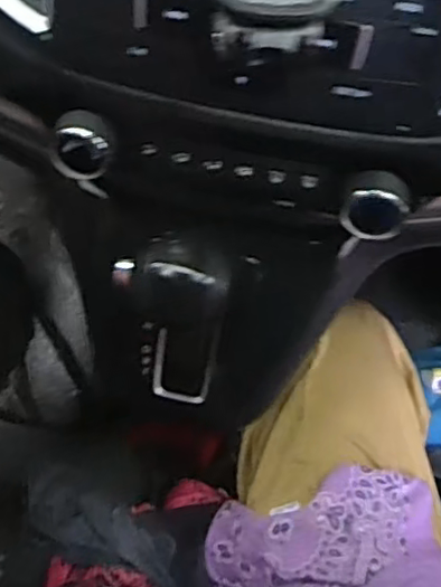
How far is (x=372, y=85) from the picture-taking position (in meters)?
0.379

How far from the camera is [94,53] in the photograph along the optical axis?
39.8 cm

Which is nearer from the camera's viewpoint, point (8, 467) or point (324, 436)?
point (324, 436)

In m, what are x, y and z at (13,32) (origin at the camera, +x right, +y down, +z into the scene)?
(-0.121, -0.153, 0.404)

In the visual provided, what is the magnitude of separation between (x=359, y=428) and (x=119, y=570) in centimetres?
35.3

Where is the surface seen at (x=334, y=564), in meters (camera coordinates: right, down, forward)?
(0.089, 0.211, 0.573)

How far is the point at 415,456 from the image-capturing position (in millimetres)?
653

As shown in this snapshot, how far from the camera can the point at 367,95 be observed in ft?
1.248

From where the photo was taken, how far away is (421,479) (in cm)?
63.7

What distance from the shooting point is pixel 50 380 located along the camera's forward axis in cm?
101.9

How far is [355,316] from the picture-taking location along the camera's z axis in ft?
2.194

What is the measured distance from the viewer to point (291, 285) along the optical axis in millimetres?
515

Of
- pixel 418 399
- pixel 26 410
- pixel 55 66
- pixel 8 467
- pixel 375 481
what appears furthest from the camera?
pixel 26 410

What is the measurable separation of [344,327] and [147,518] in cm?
35.5

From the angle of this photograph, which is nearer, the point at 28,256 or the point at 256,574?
the point at 256,574

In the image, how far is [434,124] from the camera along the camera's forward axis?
15.37 inches

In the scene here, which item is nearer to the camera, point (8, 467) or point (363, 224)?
point (363, 224)

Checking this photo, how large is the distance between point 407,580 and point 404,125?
35.3 centimetres

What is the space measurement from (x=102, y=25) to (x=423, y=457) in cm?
47.7

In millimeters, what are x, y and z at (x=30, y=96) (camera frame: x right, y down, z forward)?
(-120, -125, 439)

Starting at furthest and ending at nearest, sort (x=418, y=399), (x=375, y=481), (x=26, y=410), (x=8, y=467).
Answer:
(x=26, y=410) > (x=8, y=467) > (x=418, y=399) > (x=375, y=481)

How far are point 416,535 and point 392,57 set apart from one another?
40.5cm

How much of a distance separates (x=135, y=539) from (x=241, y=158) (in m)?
0.553
